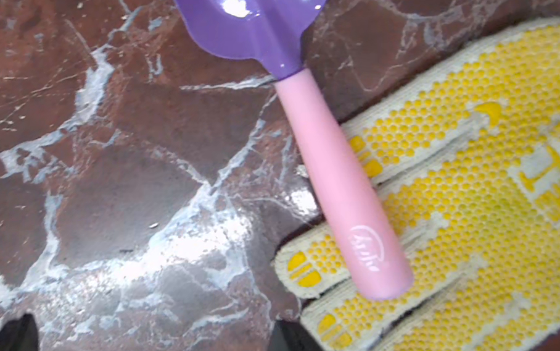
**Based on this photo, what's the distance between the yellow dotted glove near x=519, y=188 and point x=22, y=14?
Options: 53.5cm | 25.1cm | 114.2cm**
25.1cm

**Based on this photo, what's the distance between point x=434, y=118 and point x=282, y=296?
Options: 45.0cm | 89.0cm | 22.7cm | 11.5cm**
11.5cm

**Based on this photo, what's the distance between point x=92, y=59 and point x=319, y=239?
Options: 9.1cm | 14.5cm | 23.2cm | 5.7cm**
14.5cm

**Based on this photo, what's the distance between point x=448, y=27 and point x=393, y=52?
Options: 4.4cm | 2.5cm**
2.5cm

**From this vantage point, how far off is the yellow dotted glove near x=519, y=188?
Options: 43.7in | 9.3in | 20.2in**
9.3in

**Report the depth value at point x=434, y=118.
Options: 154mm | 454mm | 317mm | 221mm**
221mm

